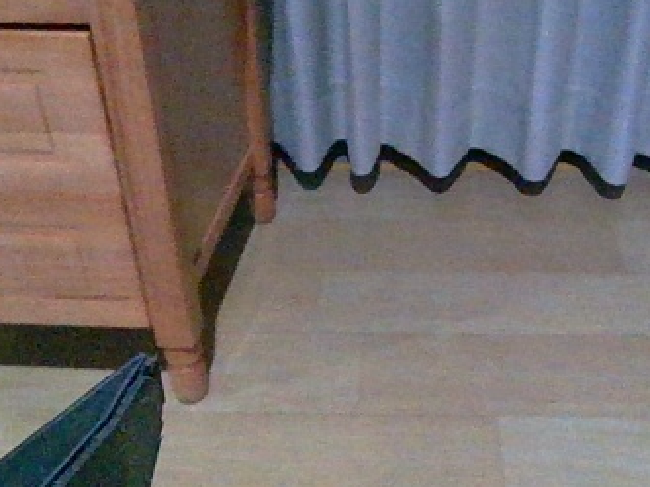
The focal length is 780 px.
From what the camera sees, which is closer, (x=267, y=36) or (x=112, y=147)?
(x=112, y=147)

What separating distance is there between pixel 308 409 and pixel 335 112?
482mm

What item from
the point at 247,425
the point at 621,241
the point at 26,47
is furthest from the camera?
the point at 621,241

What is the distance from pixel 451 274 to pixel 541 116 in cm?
26.0

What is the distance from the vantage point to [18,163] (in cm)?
67.6

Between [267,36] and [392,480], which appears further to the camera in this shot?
[267,36]

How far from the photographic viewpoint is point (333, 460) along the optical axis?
2.526 ft

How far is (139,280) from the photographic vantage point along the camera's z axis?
73.3cm

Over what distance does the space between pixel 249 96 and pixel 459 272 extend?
355 mm

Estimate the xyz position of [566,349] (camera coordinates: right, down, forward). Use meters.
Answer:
(0.279, 0.122, 0.880)

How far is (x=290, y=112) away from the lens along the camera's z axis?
1135 mm

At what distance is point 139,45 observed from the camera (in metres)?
0.604

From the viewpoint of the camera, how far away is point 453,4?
3.258 feet

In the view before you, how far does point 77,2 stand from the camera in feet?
1.953

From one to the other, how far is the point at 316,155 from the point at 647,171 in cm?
53.6

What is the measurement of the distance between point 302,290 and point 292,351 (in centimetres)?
11.7

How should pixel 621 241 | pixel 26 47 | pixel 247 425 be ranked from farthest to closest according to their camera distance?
pixel 621 241 > pixel 247 425 > pixel 26 47

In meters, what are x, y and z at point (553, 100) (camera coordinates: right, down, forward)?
(0.317, -0.198, 1.049)

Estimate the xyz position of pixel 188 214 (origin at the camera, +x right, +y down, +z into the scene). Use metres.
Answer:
(-0.125, -0.028, 0.747)

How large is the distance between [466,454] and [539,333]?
0.210 m

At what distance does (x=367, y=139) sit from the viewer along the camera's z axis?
44.67 inches

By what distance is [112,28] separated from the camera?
23.53 inches

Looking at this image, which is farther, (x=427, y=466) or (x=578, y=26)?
(x=578, y=26)
